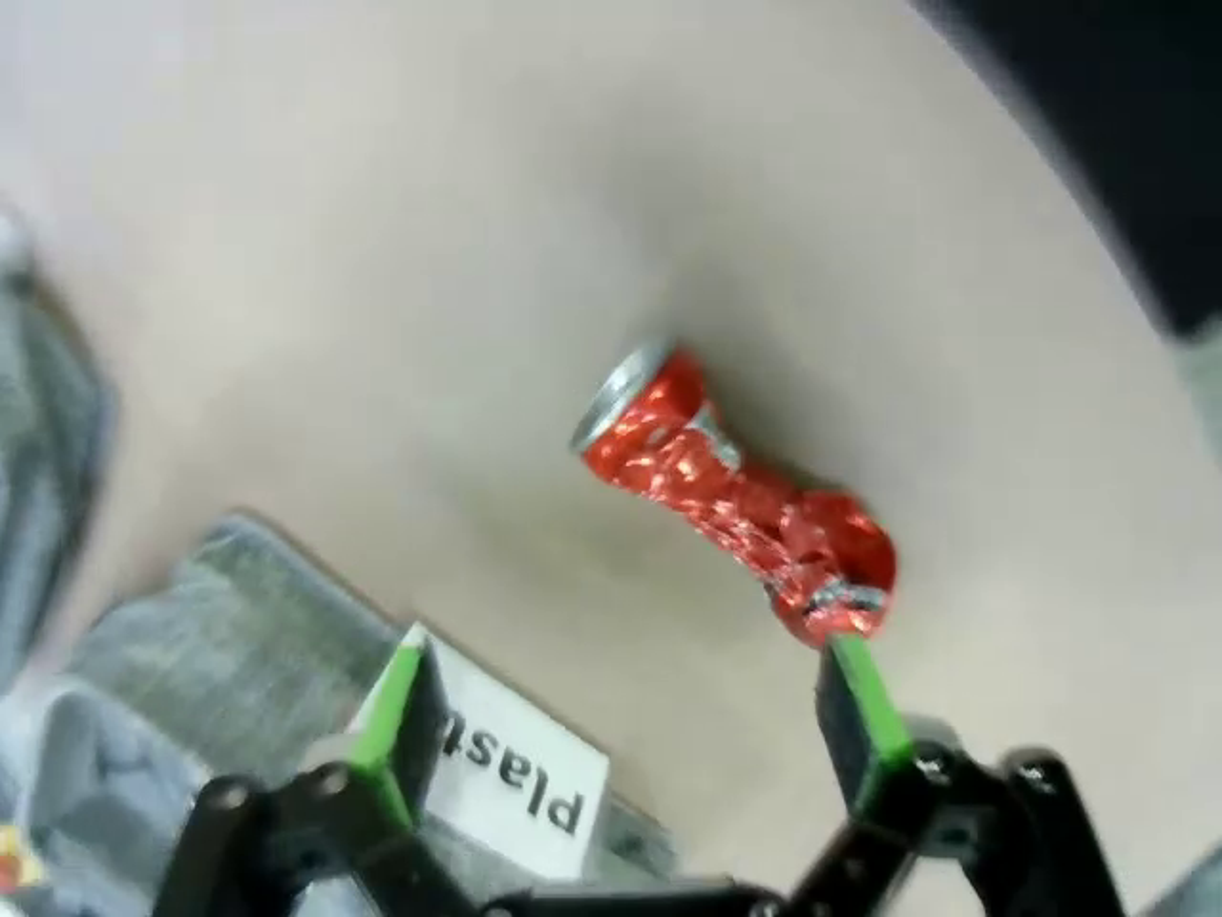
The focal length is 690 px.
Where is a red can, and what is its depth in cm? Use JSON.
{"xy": [652, 438], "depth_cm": 20.5}
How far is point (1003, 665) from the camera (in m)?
0.285
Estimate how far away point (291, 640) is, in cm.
23.4
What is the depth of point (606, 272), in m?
0.236
